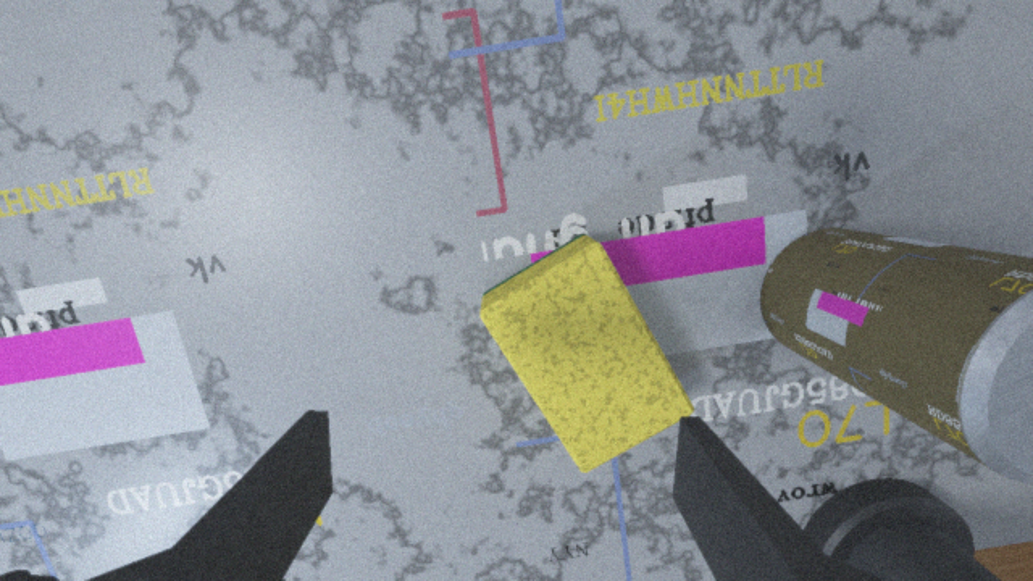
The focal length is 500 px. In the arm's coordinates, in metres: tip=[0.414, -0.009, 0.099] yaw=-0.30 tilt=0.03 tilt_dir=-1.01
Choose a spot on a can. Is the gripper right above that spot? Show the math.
Can: at (917, 333)
Where the gripper would land: (501, 333)
Offset right in the image ≈ 0.132 m
Offset up in the image ≈ 0.021 m
Image right, in the arm's axes = (cos(yaw), sin(yaw)) = (cos(-0.30), sin(-0.30)) = (0.955, -0.296)
Image up, in the arm's axes = (-sin(yaw), cos(yaw)) = (0.296, 0.955)
Move = offset right · image right + offset up · image up = 0.132 · (0.955, -0.296) + 0.021 · (0.296, 0.955) = (0.132, -0.019) m
Goal = tip + move = (0.414, -0.009) + (0.132, -0.019) = (0.546, -0.028) m
Distance to move = √(0.132² + (-0.019)²) = 0.133 m
Lined up (within 0.02 m)? 0.133 ≥ 0.02, so no
